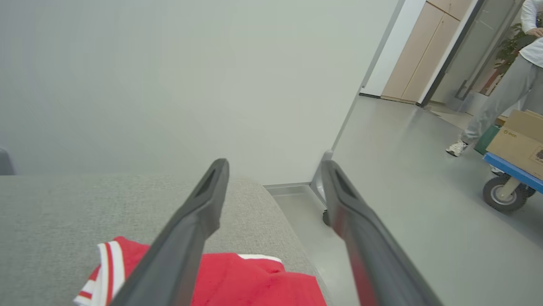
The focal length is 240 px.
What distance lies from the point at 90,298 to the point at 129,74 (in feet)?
1.564

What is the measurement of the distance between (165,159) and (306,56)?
48.8 cm

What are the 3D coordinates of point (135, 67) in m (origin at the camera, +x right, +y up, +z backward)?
(-0.297, 0.188, -0.499)

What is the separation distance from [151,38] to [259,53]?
0.253m

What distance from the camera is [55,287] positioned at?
19.5 cm

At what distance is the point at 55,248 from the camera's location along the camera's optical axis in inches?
8.72

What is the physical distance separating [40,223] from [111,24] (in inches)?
15.32

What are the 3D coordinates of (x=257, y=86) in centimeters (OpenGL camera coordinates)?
(-3.7, 18.3, -64.3)

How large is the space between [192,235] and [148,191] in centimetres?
29.8

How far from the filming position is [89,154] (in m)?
0.561

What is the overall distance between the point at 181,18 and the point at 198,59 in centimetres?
9.0

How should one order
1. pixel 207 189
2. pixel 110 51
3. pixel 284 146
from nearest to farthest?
pixel 207 189
pixel 110 51
pixel 284 146

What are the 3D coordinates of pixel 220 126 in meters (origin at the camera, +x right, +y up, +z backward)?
(-0.143, 0.075, -0.660)

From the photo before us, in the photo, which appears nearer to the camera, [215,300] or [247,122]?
[215,300]

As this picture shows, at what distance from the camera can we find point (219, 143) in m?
0.689

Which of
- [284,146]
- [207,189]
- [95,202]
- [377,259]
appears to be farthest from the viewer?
[284,146]

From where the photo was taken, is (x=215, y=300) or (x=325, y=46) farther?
(x=325, y=46)

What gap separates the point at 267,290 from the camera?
0.656 feet

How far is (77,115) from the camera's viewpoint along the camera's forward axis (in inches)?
19.82

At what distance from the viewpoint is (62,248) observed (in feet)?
0.734

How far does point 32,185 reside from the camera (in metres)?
0.279

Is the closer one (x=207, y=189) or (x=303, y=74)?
(x=207, y=189)

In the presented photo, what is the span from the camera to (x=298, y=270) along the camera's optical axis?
285 mm
